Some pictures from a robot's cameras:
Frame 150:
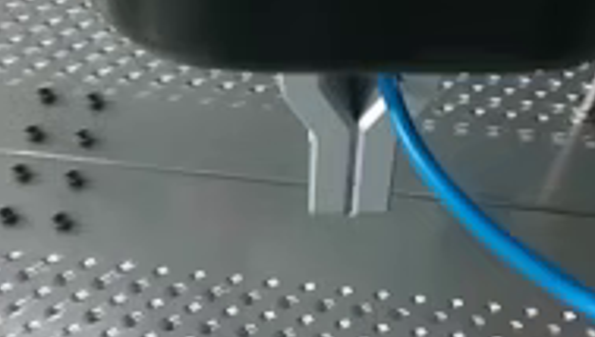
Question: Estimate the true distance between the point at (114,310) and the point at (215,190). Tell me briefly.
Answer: Roughly 9 cm.

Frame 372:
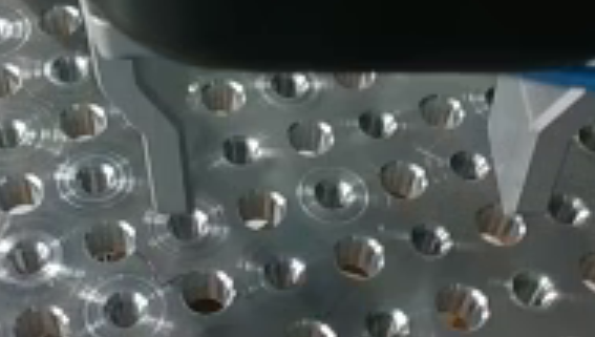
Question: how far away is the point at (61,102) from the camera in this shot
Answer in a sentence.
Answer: The camera is 19 cm from the point at (61,102).

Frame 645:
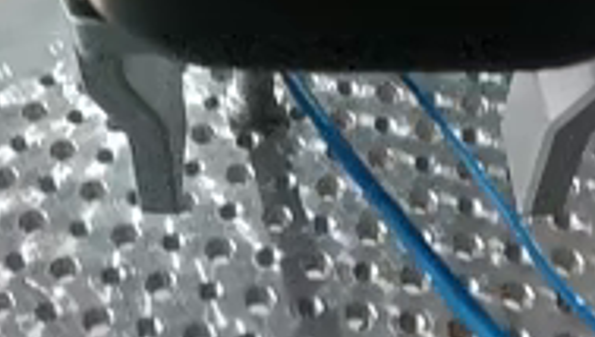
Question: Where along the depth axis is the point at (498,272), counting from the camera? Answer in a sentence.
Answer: The depth is 28 cm.

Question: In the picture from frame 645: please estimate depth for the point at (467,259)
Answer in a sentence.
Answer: That's 28 cm.

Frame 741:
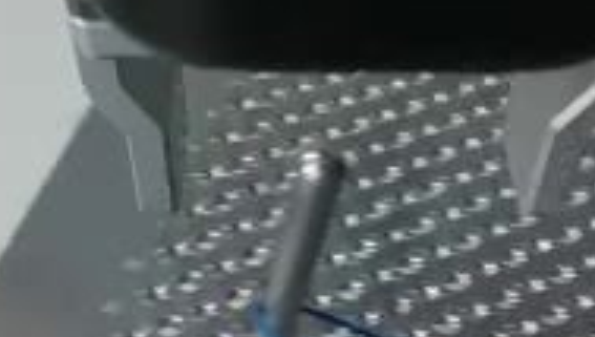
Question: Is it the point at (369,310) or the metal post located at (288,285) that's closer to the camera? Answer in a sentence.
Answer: I'd say the metal post located at (288,285).

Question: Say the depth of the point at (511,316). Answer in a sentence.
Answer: The point at (511,316) sits about 38 cm away.

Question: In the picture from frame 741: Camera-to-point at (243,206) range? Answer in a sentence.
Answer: That's 39 cm.

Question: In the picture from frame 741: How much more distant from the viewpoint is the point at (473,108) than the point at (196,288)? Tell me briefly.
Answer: Just about 7 cm.

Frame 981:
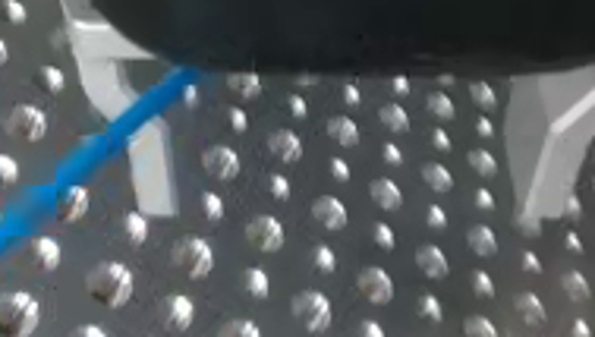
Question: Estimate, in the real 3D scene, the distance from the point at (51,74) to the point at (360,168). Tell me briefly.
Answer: Best guess: 8 cm.

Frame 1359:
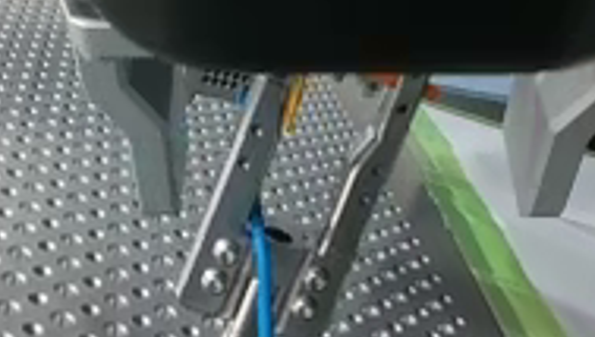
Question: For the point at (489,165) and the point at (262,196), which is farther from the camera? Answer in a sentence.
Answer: The point at (489,165) is farther.

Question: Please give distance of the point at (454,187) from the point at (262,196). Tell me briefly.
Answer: Somewhere around 18 cm.

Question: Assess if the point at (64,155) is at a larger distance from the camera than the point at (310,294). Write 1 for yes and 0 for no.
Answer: 1

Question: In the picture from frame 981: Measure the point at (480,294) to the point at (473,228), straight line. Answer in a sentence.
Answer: It comes to 2 cm.

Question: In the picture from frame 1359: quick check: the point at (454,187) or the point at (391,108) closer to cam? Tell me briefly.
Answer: The point at (391,108), it seems.

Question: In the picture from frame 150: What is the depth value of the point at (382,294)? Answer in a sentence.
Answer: I'd estimate 52 cm.

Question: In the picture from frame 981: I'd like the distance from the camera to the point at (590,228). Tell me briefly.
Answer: Maybe 27 cm.

